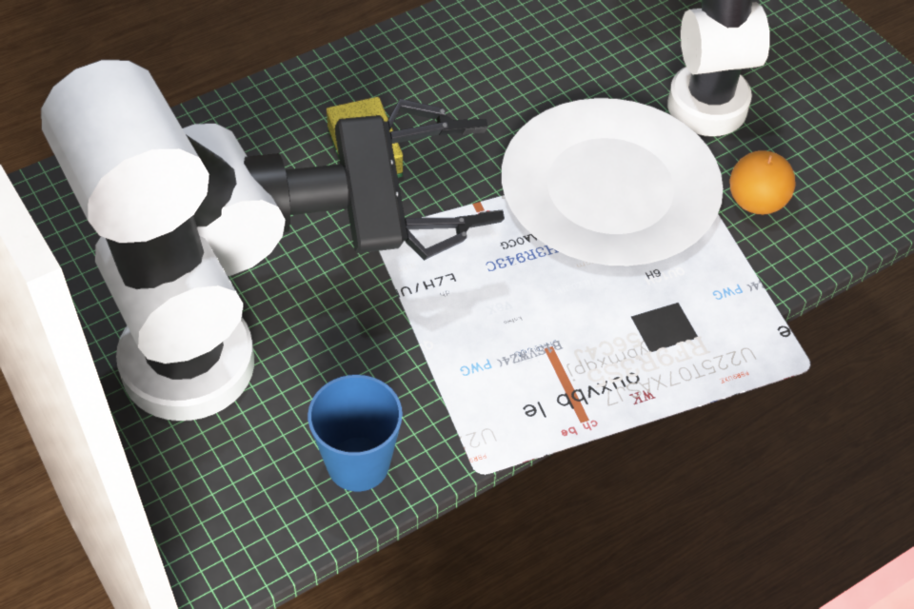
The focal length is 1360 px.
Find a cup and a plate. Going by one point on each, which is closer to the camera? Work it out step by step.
Cup: at (355, 428), depth ≈ 134.8 cm
Plate: at (611, 182), depth ≈ 156.4 cm
Depths: 134.8 < 156.4
Closer to the camera: cup
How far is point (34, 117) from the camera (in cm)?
264.7
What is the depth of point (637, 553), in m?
2.14
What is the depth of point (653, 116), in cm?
161.3
